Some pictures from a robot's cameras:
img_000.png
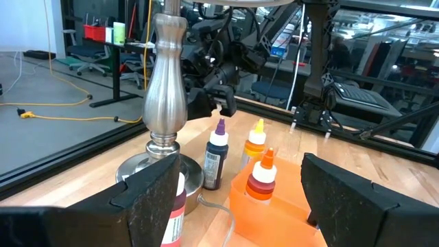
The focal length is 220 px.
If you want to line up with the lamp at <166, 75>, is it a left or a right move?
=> left
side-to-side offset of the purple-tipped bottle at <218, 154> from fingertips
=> left: 0.015 m
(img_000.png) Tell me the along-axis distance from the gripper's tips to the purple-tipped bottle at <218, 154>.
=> 0.209 m
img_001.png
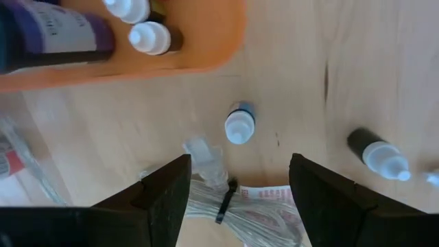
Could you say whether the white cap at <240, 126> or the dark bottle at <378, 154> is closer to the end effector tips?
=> the white cap
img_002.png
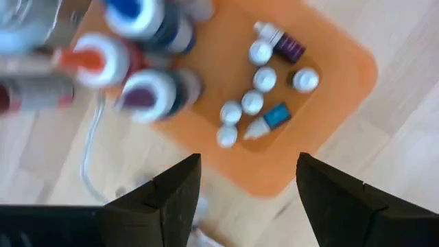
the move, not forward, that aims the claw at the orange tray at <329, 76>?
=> right: 0.093 m, up: 0.028 m
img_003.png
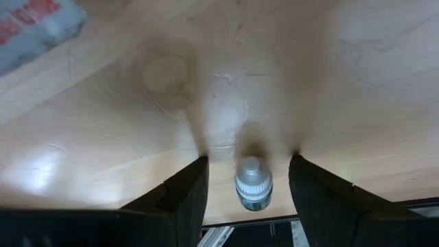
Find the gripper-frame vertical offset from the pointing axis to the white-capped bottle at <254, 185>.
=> down: 0.005 m
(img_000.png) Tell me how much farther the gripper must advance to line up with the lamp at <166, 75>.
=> 0.180 m
